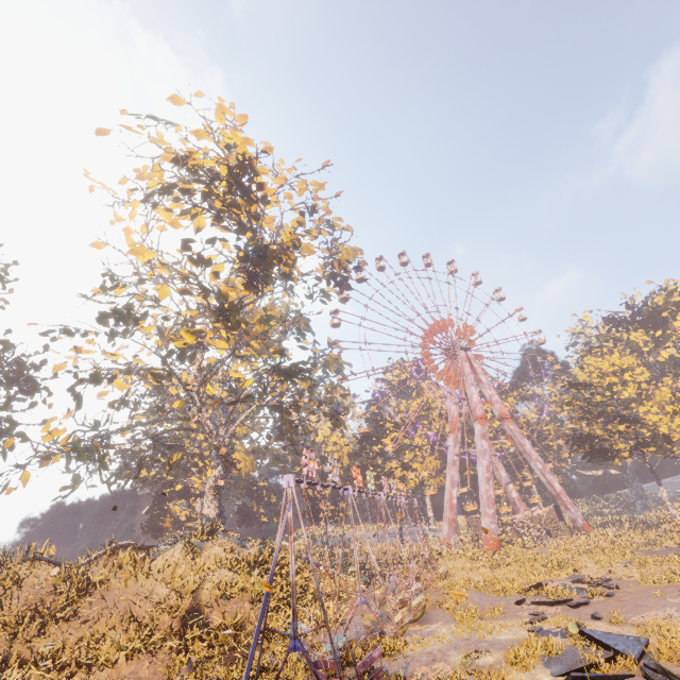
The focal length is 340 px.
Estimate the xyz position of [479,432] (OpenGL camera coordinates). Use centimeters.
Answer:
(1843, -1226, -4484)

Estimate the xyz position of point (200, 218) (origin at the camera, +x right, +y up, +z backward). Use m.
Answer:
(-8.09, 7.04, -19.69)

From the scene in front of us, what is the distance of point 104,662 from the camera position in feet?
46.2

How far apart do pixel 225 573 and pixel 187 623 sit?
9.03 ft

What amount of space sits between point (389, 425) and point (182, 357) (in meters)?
41.8

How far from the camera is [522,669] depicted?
1032 centimetres

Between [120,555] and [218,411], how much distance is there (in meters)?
44.6

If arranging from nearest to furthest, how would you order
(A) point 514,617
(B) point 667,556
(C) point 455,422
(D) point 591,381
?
(A) point 514,617
(B) point 667,556
(D) point 591,381
(C) point 455,422

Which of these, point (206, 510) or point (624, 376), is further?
point (624, 376)

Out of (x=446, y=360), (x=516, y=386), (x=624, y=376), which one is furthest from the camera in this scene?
(x=516, y=386)

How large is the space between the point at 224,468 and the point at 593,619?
76.0 feet

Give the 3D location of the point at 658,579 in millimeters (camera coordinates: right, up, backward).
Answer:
(17154, -12916, -18328)

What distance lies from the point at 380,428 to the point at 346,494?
3865 centimetres

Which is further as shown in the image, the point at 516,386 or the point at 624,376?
the point at 516,386

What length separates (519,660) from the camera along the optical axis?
10727 millimetres

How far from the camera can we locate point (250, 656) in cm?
798

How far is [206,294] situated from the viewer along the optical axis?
22.6 metres

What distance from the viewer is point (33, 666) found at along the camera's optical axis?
13453 millimetres

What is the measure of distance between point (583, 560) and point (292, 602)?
84.6 feet

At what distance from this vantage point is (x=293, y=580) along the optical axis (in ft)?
34.0

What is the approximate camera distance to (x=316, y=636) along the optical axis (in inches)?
655

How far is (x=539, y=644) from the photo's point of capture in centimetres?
1098

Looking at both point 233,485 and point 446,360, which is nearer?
point 446,360
